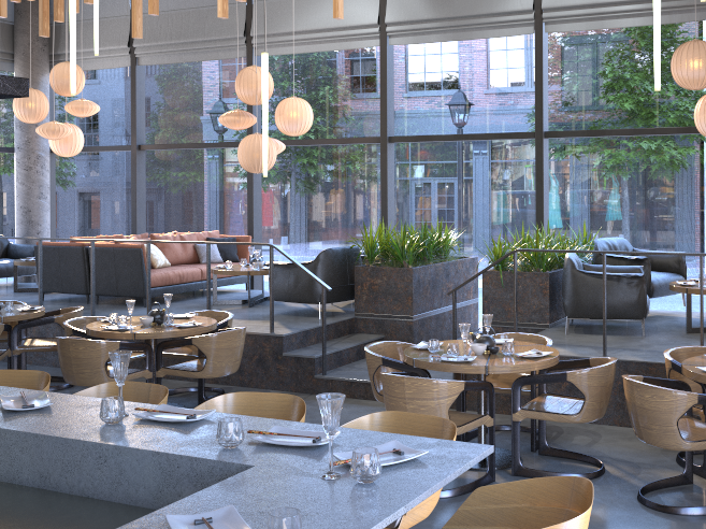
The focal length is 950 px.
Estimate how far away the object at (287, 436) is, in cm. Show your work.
Edge pixels: (247, 433), (327, 440)
Physical span ≈ 25.7 cm
Apparent span = √((327 − 247)² + (440 − 433)²) = 80 px
Distance = focal length × physical span ÷ apparent span = 950 × 25.7 ÷ 80 = 305.2 cm
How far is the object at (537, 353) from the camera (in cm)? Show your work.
Edge pixels: (516, 356), (553, 350)
Physical span ≈ 25.8 cm
Apparent span = √((553 − 516)² + (356 − 350)²) = 37 px
Distance = focal length × physical span ÷ apparent span = 950 × 25.8 ÷ 37 = 662.4 cm
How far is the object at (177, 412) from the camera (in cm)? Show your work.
Edge pixels: (133, 408), (215, 412)
Physical span ≈ 29.1 cm
Apparent span = √((215 − 133)² + (412 − 408)²) = 82 px
Distance = focal length × physical span ÷ apparent span = 950 × 29.1 ÷ 82 = 337.1 cm
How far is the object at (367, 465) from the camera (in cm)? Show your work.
Edge pixels: (365, 449), (365, 483)
Physical span ≈ 9.5 cm
Apparent span = 483 − 449 = 34 px
Distance = focal length × physical span ÷ apparent span = 950 × 9.5 ÷ 34 = 265.4 cm
